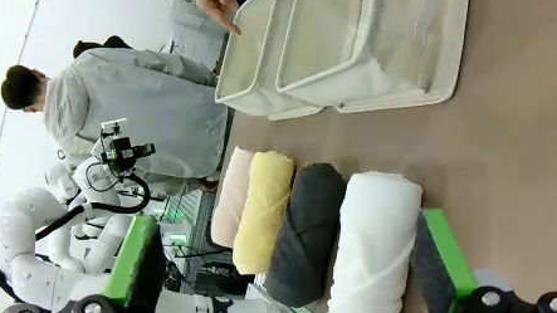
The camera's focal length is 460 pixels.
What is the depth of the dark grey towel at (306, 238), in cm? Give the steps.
Actual size: about 21.4 cm
Endpoints: (289, 306), (325, 163)
Size in pixels = sqrt((325 - 289)^2 + (306 - 163)^2) = 147 px
Depth = focal length * actual size / size in pixels = 460 * 21.4 / 147 = 67.0 cm
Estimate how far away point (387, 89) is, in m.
0.53
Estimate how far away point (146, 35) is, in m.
4.80
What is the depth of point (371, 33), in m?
0.46
